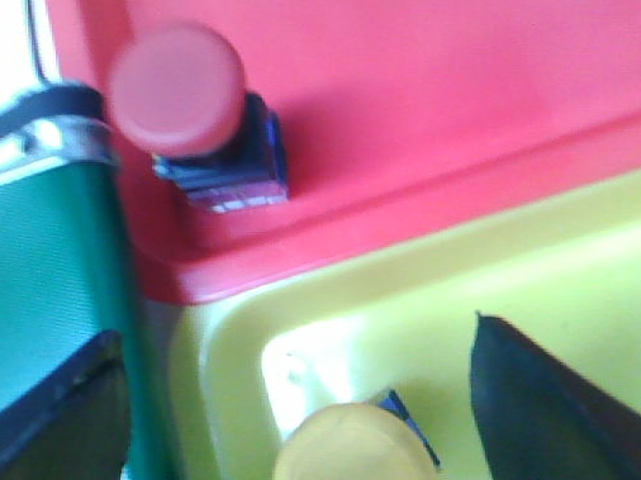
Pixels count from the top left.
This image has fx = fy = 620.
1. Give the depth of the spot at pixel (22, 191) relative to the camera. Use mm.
174 millimeters
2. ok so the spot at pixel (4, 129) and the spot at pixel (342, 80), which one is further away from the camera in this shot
the spot at pixel (342, 80)
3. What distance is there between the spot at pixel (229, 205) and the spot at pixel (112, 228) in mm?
60 millimeters
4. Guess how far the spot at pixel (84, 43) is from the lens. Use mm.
228 millimeters
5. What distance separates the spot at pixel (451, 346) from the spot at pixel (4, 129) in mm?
162 millimeters
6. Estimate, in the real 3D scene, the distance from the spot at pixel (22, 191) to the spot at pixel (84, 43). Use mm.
81 millimeters
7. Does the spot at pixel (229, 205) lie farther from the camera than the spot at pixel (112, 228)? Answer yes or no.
yes
